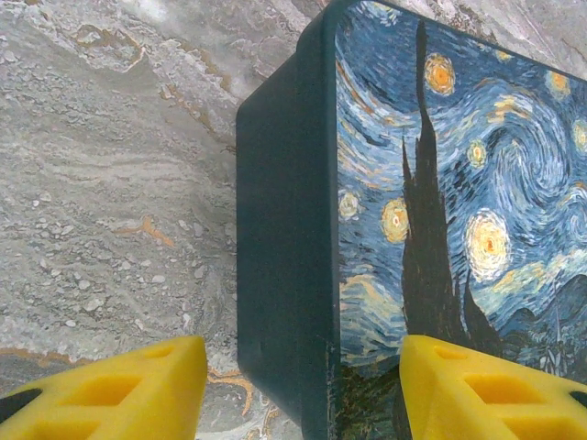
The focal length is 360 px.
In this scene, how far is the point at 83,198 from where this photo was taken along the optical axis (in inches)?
4.95

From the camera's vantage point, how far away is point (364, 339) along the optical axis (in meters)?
0.09

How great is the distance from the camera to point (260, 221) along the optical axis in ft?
0.41

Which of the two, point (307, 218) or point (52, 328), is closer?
point (307, 218)

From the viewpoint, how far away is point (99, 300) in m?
0.13

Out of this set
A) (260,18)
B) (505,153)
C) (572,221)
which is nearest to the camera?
(505,153)

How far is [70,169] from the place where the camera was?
0.407 ft

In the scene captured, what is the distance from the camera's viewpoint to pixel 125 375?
2.82 inches

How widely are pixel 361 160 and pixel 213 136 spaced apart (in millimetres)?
82

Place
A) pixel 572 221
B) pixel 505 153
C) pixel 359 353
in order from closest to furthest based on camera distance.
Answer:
1. pixel 359 353
2. pixel 505 153
3. pixel 572 221

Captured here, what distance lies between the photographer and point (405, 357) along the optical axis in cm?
8.8

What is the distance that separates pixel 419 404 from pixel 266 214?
0.229 feet

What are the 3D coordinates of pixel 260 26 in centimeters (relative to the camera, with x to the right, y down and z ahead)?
(-1.4, -8.9, 16.3)

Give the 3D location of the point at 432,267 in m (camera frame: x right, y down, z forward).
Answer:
(0.039, 0.013, 0.099)

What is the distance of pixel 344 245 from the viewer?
84 mm

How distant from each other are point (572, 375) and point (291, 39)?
0.608 ft

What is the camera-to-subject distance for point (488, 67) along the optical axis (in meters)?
0.11

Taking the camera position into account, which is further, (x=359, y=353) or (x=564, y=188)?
(x=564, y=188)

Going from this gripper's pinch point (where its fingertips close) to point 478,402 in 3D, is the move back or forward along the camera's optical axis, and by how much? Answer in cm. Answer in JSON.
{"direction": "back", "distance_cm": 3.3}

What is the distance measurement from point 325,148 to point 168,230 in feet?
0.26

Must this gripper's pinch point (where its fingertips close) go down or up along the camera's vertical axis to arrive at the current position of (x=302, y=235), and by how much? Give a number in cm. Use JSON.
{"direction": "up", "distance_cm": 3.1}

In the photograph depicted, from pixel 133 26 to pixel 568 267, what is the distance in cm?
19.1

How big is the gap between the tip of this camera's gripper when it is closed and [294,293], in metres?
0.01

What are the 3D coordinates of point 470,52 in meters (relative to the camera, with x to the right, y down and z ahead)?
(0.054, -0.050, 0.106)

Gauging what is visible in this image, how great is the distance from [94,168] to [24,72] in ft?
0.12

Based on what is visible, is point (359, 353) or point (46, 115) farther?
point (46, 115)

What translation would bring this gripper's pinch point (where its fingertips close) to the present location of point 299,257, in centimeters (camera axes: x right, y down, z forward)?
(0.0, -2.5, 0.4)
